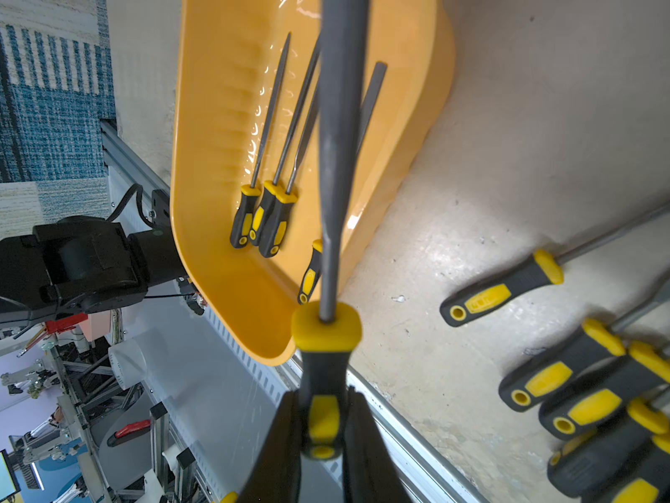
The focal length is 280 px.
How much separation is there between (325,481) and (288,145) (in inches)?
12.57

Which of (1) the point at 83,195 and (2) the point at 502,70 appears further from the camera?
(1) the point at 83,195

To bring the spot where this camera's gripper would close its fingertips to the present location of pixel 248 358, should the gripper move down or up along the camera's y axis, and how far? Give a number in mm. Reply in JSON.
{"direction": "down", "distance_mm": 72}

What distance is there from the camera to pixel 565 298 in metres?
0.14

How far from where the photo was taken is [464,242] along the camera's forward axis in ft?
0.55

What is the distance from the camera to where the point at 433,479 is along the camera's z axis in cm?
22.2

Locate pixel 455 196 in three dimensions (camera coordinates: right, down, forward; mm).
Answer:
(68, -29, 163)

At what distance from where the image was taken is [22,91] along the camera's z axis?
1.295 ft

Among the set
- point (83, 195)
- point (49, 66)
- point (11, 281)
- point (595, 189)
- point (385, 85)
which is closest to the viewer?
point (595, 189)

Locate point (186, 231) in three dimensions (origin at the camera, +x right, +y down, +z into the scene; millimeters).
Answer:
(-134, -17, 249)

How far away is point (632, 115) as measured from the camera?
117 mm

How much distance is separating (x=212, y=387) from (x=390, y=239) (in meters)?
0.40

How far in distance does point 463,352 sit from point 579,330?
0.202 ft

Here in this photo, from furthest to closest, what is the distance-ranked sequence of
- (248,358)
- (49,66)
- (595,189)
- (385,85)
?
(49,66) → (248,358) → (385,85) → (595,189)

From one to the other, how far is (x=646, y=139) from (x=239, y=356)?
38.2cm

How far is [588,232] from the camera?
5.22 inches

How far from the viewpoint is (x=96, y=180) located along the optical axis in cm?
52.2

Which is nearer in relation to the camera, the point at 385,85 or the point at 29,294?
the point at 385,85

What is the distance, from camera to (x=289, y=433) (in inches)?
2.77

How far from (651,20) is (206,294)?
289 mm

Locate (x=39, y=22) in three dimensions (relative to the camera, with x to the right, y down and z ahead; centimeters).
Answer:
(-41.4, -29.8, 37.3)

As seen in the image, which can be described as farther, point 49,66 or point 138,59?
point 49,66

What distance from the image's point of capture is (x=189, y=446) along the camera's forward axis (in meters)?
0.59

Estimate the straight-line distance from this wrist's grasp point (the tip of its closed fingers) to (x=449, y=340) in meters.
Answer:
0.12

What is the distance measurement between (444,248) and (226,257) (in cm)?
19.6

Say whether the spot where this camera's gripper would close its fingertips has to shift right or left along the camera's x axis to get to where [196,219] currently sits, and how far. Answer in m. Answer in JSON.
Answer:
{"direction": "left", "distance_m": 0.123}

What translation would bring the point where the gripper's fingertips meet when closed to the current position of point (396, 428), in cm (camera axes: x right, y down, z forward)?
(5.3, 8.4, 13.7)
